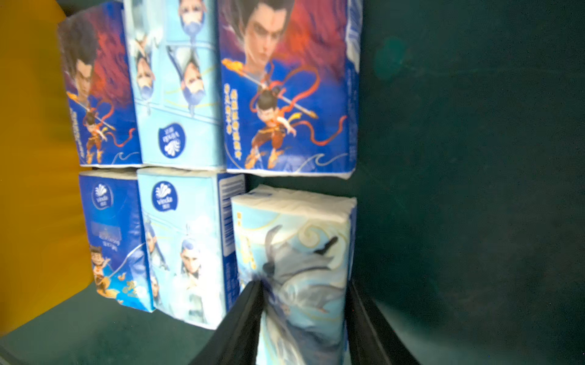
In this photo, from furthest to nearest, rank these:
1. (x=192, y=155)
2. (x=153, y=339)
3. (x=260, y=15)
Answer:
(x=153, y=339) → (x=192, y=155) → (x=260, y=15)

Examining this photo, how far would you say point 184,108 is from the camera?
0.293ft

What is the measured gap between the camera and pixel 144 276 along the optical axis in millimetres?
115

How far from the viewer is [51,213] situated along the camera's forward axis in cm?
14.1

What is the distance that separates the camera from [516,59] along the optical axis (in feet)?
0.232

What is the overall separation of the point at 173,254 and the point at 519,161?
5.97 inches

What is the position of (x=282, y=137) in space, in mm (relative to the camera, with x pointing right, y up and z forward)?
(-4, 14, 72)

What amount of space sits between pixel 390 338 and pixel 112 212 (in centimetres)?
14.5

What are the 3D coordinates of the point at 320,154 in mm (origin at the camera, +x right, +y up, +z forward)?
(9, 8, 69)

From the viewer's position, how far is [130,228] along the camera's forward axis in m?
0.114

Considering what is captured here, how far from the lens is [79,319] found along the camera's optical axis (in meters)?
0.212

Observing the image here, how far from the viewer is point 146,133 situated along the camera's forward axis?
0.101 meters

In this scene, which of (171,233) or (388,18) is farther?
(171,233)

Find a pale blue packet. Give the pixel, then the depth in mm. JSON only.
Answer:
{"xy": [297, 240], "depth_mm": 79}

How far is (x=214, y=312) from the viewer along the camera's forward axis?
0.101m

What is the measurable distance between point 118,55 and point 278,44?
0.090m

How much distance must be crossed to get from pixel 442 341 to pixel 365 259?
0.045 metres
